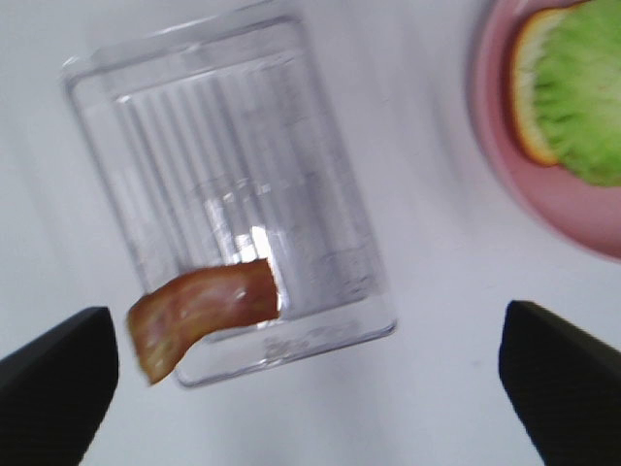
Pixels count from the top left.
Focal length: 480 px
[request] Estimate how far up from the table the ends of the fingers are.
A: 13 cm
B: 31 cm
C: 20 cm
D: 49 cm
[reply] C: 20 cm
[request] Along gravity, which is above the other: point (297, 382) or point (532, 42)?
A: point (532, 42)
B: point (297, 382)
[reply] A: point (532, 42)
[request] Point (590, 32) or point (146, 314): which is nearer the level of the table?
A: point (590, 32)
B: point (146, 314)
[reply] A: point (590, 32)
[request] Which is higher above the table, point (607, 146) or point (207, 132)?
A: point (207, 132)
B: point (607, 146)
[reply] B: point (607, 146)
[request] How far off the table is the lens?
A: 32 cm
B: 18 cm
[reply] A: 32 cm
